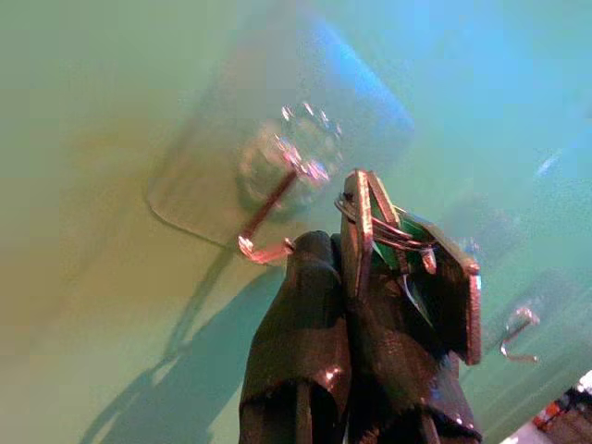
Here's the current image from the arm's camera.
what is distance of the spot at pixel column 495, row 267 to the camera -> 18.9 cm
Now find how far the spot at pixel column 129, row 61 is from the keys near column 407, row 250. -> 7.2 cm
I need to know which of the hook near column 267, row 206 and the keys near column 407, row 250 is farther from the camera. -> the hook
Please tell me the depth of the spot at pixel column 256, row 40 as seen from the camera. -> 8.9 cm
